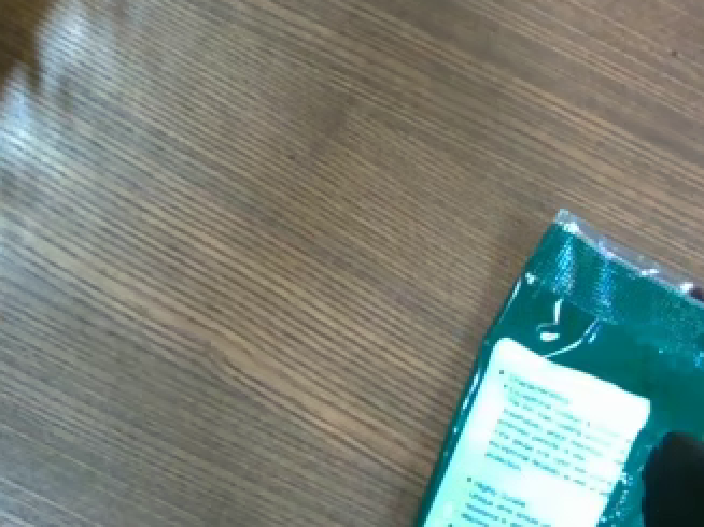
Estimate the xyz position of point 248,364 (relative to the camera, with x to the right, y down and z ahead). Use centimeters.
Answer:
(-3.4, 3.3, 22.6)

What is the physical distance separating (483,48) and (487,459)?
13.9cm

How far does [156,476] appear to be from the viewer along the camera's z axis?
0.720ft

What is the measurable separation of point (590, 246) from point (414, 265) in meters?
0.062

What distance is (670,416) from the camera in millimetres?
240

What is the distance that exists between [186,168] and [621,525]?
0.595ft

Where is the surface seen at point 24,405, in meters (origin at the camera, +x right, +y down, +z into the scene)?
(-0.103, 0.045, 0.213)

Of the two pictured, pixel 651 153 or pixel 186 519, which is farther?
pixel 651 153

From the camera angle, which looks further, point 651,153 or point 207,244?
point 651,153

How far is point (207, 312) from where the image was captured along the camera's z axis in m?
0.225

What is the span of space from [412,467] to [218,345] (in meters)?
0.075

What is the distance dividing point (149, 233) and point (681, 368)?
0.181 meters

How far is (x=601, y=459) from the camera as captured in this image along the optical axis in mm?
238

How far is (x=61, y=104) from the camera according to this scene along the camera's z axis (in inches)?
8.62

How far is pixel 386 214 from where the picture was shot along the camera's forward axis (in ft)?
0.778

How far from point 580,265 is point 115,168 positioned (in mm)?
159

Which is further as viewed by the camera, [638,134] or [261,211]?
[638,134]

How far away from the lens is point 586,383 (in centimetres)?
23.9

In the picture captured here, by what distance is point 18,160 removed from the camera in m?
0.216

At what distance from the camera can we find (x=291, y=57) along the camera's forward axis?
0.234 metres

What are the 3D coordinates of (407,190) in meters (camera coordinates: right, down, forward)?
(0.018, -0.025, 0.239)
